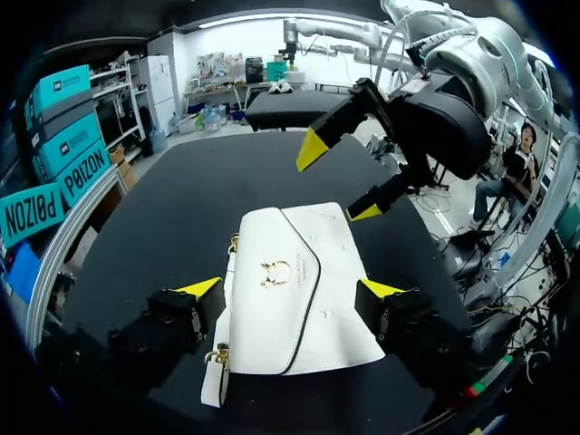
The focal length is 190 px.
(1) What's the depth to pixel x=364, y=59? No need to be exact.
Solution: Somewhere near 1304mm.
(2) Which of pixel x=191, y=327 and pixel x=147, y=181 is at the front, depth-wise?
Solution: It looks like pixel x=191, y=327 is nearer.
(3) Can you measure pixel x=234, y=174 to pixel x=249, y=327? No need to be exact.
Solution: They're about 364mm apart.
(4) Which of pixel x=450, y=177 and pixel x=234, y=174 is the camera farther from?
Solution: It's pixel x=450, y=177.
